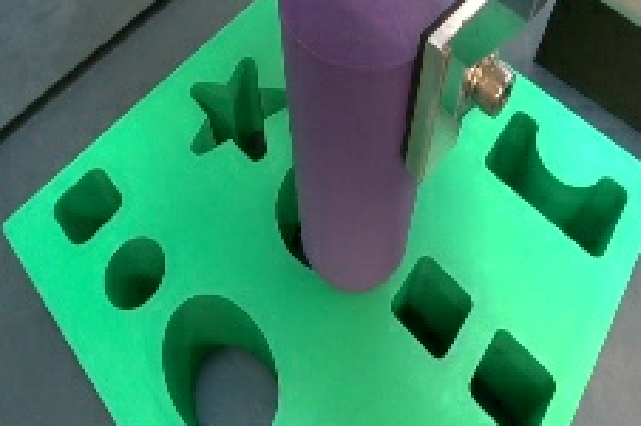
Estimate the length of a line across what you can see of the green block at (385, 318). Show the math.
Actual size ≈ 24.6 cm
Endpoints: (49, 184), (579, 396)
Size in the image = √((579 − 49)² + (396 − 184)²) = 571 px
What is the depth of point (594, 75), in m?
0.295
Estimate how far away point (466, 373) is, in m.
0.175
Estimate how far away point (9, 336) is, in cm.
23.2
